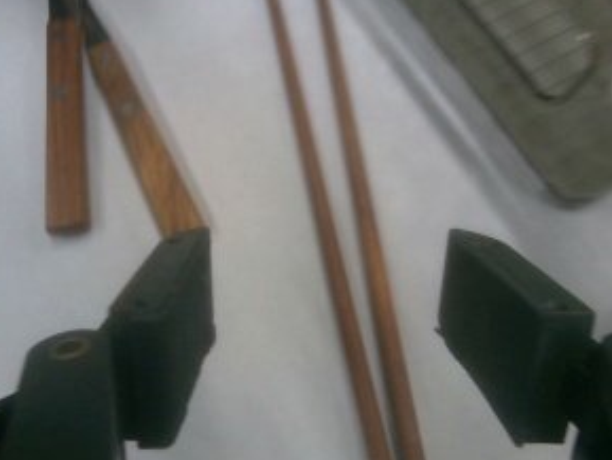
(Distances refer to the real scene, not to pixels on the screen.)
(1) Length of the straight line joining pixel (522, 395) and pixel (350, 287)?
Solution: ~10.3 cm.
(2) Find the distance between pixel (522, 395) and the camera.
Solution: ~7.5 cm.
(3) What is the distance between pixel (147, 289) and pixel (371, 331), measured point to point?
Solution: ~11.4 cm.
